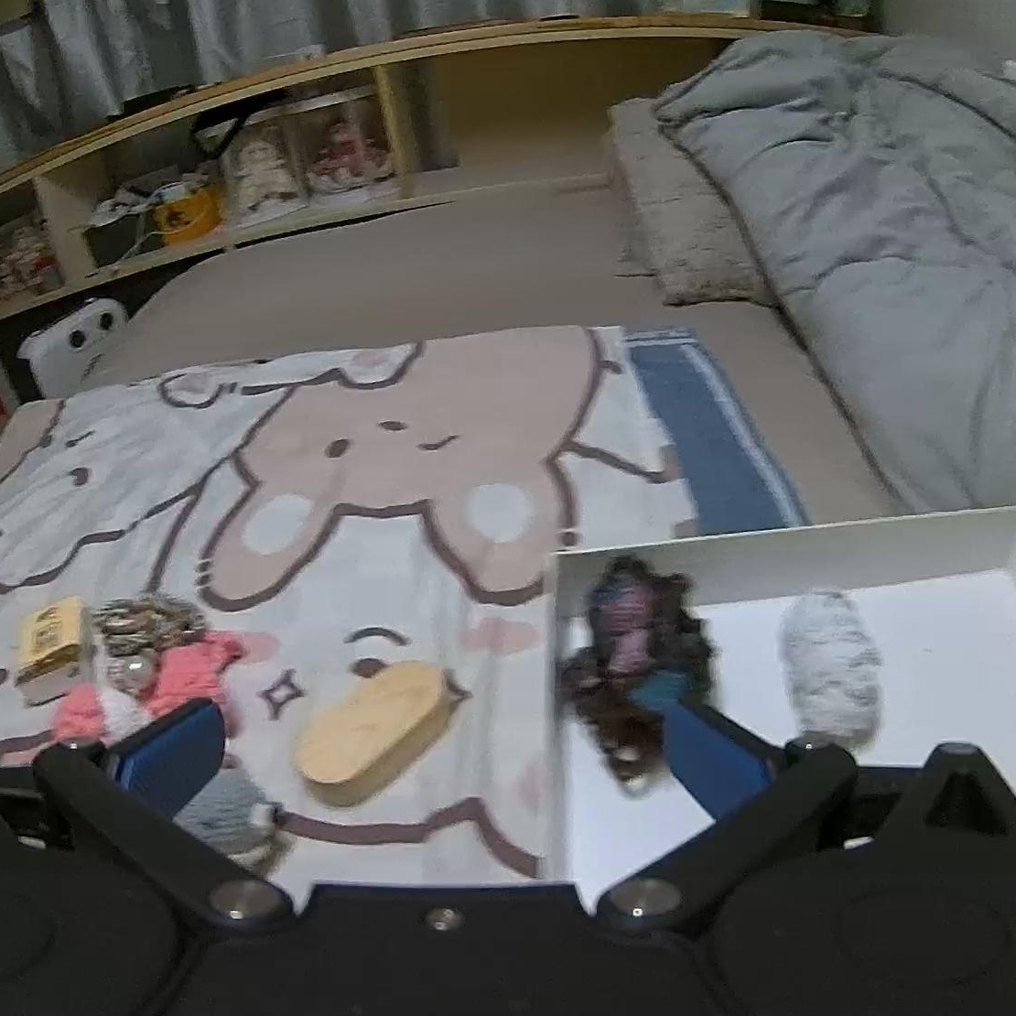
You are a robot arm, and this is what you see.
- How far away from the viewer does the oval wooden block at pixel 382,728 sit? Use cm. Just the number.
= 33.9
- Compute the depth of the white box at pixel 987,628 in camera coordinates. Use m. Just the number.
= 0.311
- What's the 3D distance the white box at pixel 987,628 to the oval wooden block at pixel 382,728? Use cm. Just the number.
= 36.1
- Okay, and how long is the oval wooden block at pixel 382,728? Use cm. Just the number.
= 9.0
